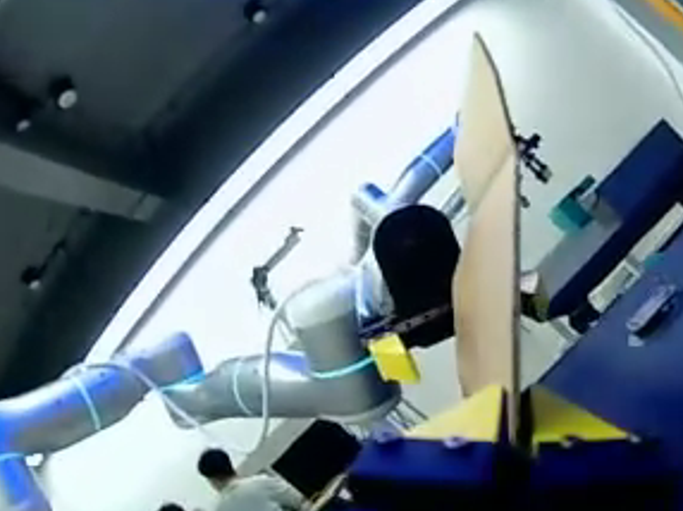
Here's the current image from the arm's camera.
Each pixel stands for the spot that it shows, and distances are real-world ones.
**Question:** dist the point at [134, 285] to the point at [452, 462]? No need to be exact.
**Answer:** 413 centimetres.

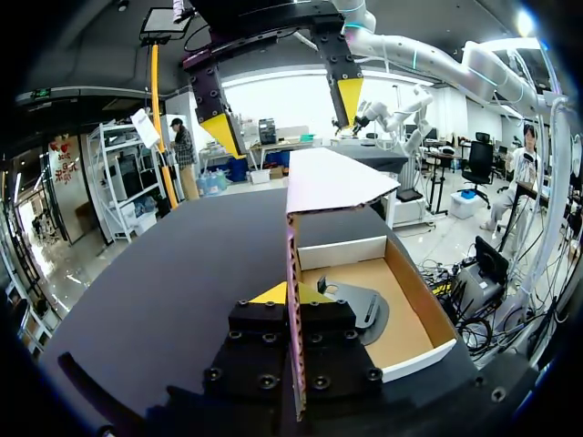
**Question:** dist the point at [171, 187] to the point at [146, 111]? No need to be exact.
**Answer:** 329 centimetres.

